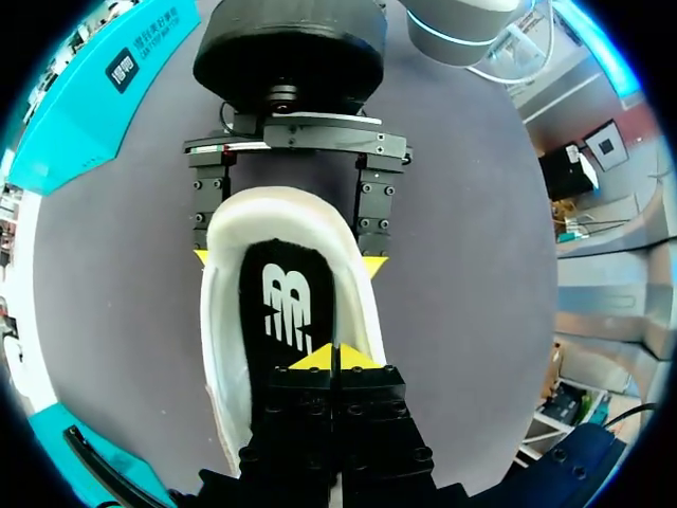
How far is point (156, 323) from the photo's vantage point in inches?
5.91

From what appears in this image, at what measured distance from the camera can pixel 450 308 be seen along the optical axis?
0.194 metres

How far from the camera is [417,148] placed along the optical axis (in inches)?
8.01

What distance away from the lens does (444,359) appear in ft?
0.619

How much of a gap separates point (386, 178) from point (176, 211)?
18.0cm

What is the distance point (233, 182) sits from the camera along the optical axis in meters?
0.173

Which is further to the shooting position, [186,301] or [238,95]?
[186,301]

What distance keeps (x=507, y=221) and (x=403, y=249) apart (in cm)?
16.0

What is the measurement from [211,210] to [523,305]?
34.4 centimetres

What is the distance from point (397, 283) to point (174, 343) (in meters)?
0.209

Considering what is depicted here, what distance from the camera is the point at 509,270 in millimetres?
211

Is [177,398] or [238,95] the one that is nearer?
[238,95]

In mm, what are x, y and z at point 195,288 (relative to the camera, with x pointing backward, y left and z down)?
(-161, 119, 25)

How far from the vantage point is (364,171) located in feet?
0.383

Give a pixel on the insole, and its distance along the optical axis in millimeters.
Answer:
(280,307), 134 millimeters

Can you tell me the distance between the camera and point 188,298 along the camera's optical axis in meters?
0.159

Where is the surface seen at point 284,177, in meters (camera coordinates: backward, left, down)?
(-0.180, 0.045, -0.070)

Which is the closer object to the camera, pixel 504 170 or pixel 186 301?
pixel 186 301
